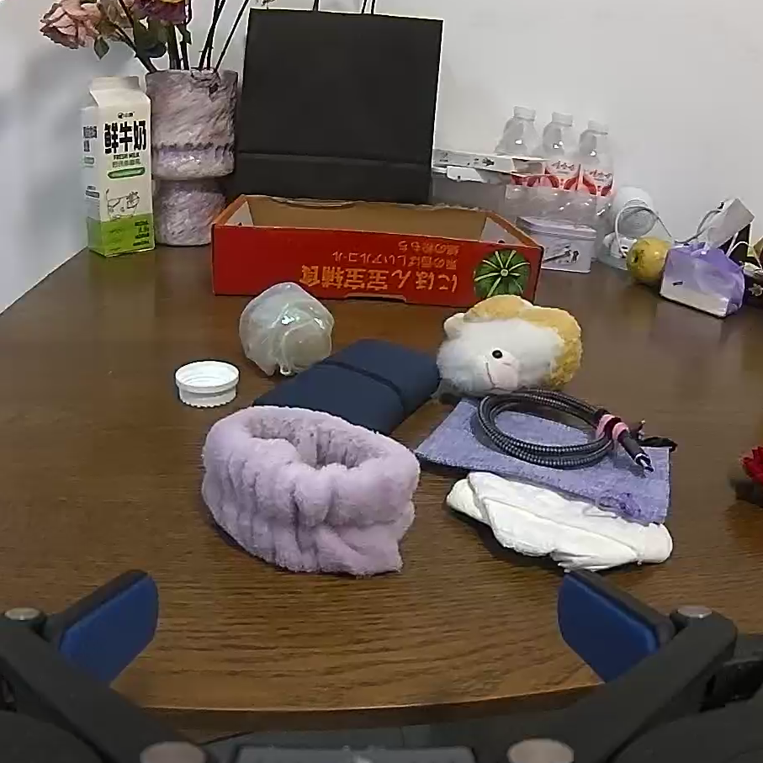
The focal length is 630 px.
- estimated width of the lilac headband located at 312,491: 90mm
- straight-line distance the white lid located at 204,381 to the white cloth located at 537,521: 226mm
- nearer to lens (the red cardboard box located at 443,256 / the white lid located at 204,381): The white lid
